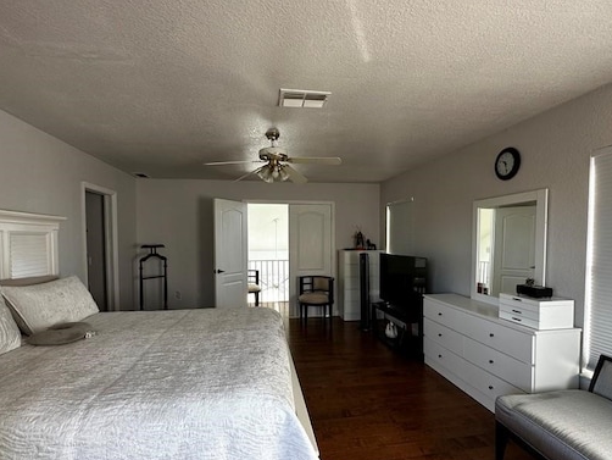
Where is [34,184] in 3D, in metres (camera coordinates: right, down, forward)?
(-2.33, -0.38, 2.99)

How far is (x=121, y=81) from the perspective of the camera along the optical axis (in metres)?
2.14

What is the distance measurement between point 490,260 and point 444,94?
1.76 metres

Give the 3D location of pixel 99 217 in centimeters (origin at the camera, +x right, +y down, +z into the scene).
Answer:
(-275, -15, 459)

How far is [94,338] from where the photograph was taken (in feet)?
7.22

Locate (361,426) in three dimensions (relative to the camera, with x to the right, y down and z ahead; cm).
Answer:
(41, 145, 242)

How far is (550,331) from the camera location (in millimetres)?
2284

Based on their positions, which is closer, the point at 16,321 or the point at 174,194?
the point at 16,321

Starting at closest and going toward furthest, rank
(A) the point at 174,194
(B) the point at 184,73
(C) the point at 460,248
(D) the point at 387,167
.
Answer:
(B) the point at 184,73 → (C) the point at 460,248 → (D) the point at 387,167 → (A) the point at 174,194

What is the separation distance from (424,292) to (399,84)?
278cm

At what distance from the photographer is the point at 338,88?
2.24 meters

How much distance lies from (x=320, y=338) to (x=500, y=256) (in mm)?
2557

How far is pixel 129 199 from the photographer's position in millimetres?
5249

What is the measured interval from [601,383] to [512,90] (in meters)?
1.93

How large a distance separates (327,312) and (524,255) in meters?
3.66

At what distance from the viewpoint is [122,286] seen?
16.0 feet

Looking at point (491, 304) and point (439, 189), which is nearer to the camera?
point (491, 304)

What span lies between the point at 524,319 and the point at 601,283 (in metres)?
0.51

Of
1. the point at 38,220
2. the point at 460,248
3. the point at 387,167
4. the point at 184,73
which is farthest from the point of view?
the point at 387,167

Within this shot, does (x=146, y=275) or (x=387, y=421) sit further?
(x=146, y=275)

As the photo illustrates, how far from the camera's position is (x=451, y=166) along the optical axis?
3.94m

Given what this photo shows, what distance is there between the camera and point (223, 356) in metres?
1.85

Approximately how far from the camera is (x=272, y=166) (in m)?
2.93
